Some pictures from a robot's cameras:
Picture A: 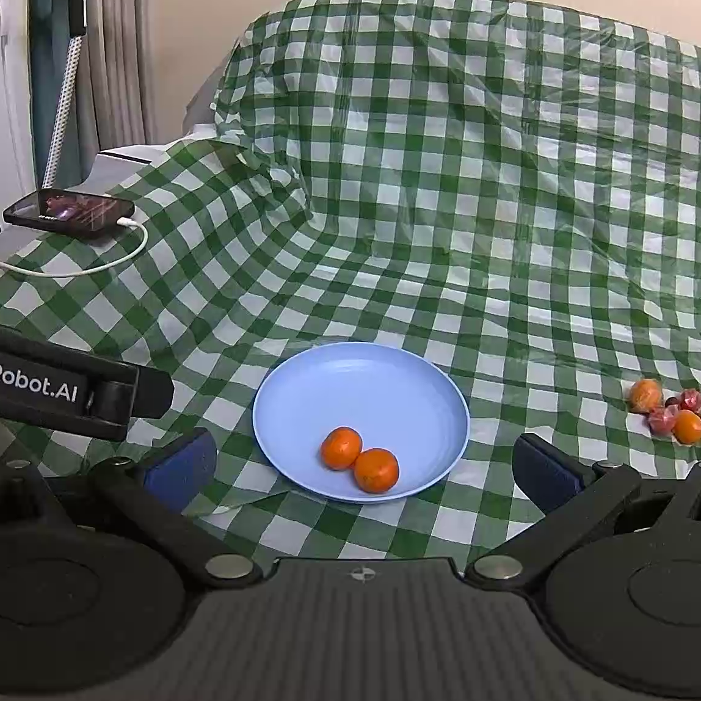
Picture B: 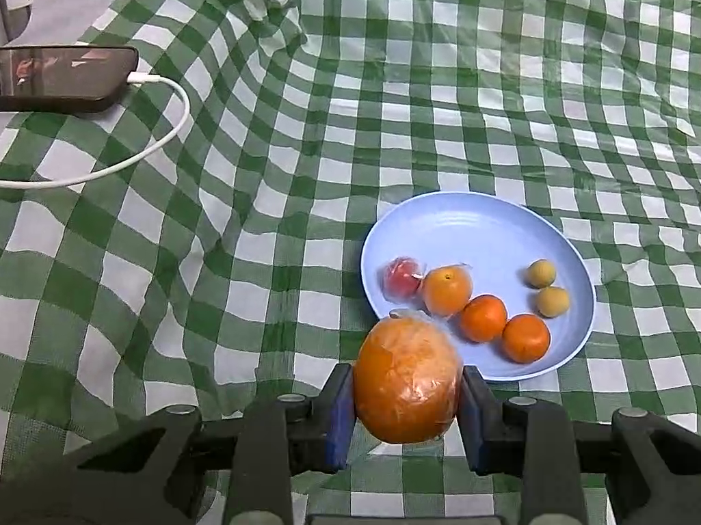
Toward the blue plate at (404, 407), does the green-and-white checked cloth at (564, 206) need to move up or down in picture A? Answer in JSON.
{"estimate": "down"}

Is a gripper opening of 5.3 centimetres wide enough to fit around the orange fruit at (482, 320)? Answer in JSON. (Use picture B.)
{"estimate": true}

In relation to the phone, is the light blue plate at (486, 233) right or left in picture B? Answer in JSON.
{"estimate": "right"}

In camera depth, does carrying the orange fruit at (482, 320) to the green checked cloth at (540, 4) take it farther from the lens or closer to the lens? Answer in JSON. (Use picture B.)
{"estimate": "farther"}

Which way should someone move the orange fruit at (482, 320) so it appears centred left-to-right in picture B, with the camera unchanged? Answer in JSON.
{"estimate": "left"}

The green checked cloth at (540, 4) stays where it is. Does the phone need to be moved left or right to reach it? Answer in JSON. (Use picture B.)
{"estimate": "right"}

